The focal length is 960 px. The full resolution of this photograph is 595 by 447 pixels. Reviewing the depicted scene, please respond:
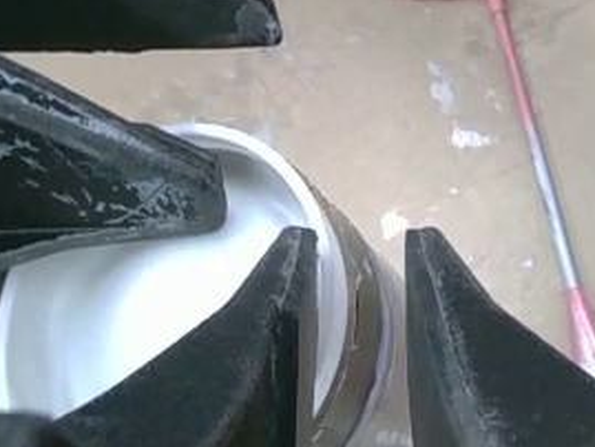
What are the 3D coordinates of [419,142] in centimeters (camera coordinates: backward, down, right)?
(-59.3, -5.1, 7.6)

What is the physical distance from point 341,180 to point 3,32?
0.402 metres

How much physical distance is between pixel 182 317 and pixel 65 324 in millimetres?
21

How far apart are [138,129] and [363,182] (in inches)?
17.60

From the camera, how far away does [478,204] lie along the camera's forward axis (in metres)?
0.567

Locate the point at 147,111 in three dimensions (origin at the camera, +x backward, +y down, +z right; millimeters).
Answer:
(-671, -78, -103)

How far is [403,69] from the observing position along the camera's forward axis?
2.009 feet

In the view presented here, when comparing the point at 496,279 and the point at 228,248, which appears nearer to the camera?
the point at 228,248

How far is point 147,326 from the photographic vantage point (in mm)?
174

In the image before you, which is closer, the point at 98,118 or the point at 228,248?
the point at 98,118

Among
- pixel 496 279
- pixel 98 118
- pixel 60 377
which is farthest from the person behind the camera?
pixel 496 279

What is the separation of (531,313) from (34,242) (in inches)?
16.10

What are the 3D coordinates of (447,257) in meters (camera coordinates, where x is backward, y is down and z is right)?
(-0.126, 0.004, 0.020)

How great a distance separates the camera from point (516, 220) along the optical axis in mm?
556

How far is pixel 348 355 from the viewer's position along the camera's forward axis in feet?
0.548

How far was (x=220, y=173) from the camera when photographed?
16.6cm

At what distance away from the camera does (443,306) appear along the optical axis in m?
0.107

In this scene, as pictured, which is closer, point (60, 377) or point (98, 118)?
point (98, 118)

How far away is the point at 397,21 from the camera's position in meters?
0.625

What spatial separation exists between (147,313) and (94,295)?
0.011 metres

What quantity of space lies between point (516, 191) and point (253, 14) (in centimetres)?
39.4

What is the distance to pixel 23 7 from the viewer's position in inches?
8.08

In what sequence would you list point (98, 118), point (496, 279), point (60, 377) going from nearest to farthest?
point (98, 118) → point (60, 377) → point (496, 279)
